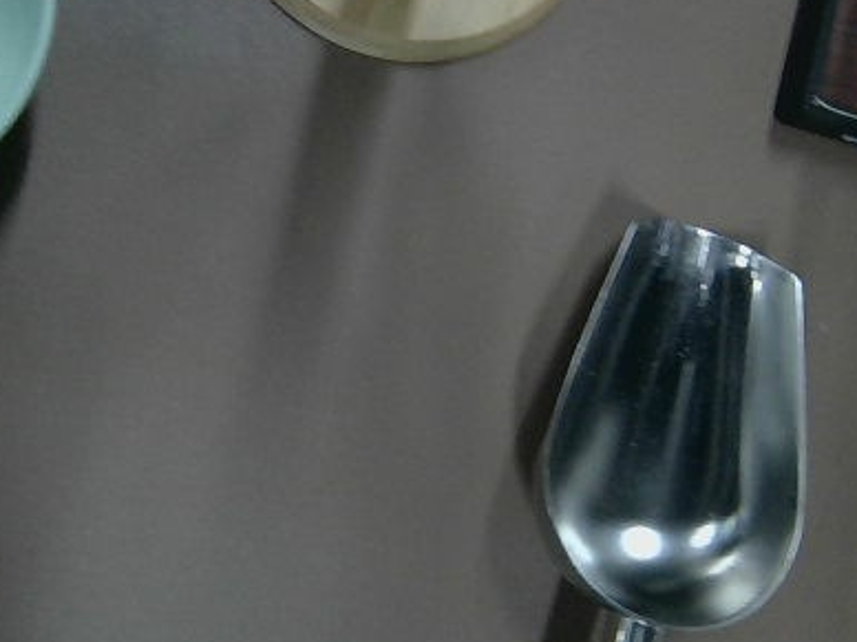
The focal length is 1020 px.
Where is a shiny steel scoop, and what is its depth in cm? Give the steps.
Location: (674, 444)
Edges: (555, 536), (798, 536)
Size in pixels = 798 - 555 = 243 px
Actual size ≈ 8.7 cm
Distance from the camera = focal length * actual size / size in pixels = 1020 * 8.7 / 243 = 36.5 cm
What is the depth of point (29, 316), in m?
0.349
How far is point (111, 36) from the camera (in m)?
0.353
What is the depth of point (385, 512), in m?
0.370
